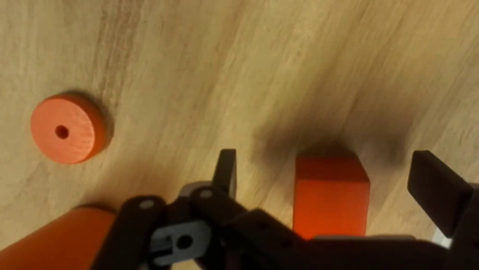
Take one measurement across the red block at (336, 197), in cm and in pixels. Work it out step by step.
True span ≈ 3.3 cm
Edge pixels: (294, 197), (369, 197)
Span in the image = 369 - 294 = 75 px
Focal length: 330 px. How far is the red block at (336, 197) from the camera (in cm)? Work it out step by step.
Distance from the camera = focal length · true span / span in the image = 330 · 3.3 / 75 = 14.5 cm
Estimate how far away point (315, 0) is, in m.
0.153
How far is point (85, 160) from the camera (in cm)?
18.1
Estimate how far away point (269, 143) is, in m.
0.175
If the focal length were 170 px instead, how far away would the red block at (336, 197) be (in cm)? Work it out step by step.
Distance from the camera = focal length · true span / span in the image = 170 · 3.3 / 75 = 7.5 cm
